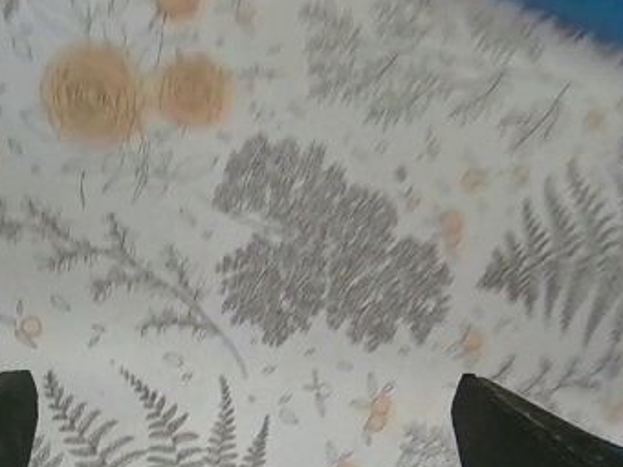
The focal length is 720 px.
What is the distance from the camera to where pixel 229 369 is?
0.30 metres

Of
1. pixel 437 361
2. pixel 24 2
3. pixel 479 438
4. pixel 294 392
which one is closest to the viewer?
pixel 479 438

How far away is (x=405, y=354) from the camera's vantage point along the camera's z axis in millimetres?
343

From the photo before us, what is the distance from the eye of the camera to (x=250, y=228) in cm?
30.8

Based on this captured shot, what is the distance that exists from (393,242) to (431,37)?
0.10m

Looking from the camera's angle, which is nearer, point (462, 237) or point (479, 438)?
point (479, 438)

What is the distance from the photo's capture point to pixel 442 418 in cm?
35.1

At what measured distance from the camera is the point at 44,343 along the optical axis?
0.27 m

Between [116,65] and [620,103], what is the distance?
0.28 m

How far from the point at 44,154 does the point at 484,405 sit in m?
0.20

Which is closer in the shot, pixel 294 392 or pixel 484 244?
pixel 294 392

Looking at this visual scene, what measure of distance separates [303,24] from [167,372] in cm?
16.1

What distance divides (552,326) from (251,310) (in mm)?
173

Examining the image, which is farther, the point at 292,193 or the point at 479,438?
the point at 292,193

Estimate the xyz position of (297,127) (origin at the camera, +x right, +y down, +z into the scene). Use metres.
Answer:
(-0.007, -0.046, 0.321)

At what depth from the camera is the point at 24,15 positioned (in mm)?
270

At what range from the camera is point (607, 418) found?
0.40 meters

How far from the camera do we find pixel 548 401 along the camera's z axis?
384 millimetres

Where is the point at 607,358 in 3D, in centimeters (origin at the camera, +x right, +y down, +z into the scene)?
(16.3, 6.9, 40.4)

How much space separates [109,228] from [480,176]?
187 millimetres

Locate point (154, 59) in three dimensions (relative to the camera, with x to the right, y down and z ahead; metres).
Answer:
(-0.063, -0.069, 0.292)

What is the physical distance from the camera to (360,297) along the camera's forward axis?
332mm

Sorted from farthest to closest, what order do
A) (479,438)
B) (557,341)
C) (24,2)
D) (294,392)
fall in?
(557,341), (294,392), (24,2), (479,438)
